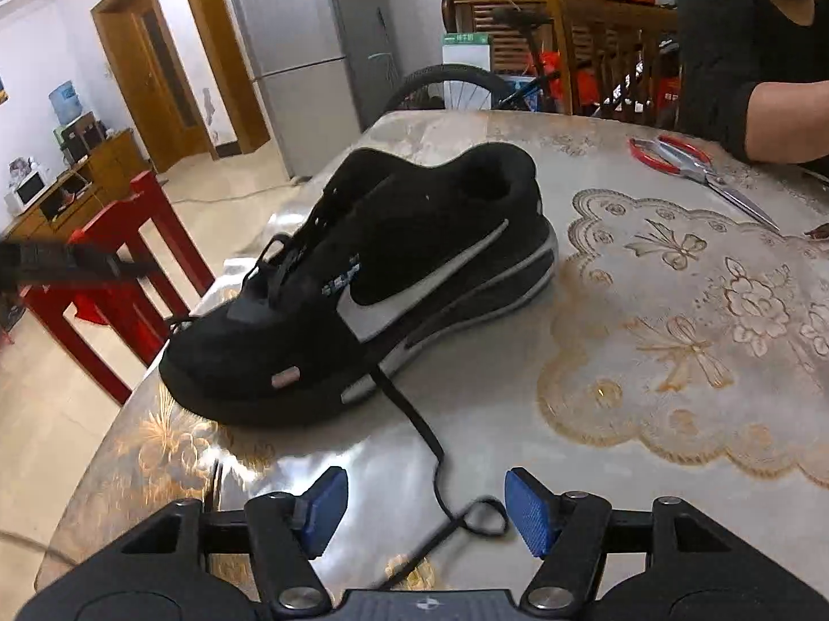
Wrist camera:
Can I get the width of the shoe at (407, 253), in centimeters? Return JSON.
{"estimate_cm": 10.6}

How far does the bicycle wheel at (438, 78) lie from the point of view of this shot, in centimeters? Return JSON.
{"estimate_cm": 123.0}

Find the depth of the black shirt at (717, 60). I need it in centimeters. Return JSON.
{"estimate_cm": 36.9}

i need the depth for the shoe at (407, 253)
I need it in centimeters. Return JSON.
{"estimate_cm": 22.5}

